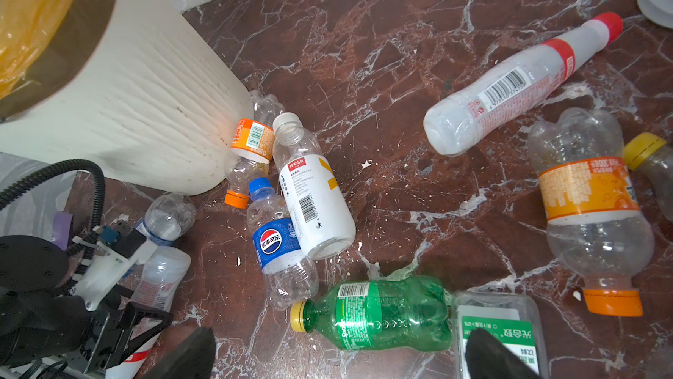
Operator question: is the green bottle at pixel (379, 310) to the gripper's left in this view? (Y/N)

N

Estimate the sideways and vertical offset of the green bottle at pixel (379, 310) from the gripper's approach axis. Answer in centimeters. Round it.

4 right, 11 down

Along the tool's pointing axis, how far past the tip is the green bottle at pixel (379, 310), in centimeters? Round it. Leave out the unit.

10

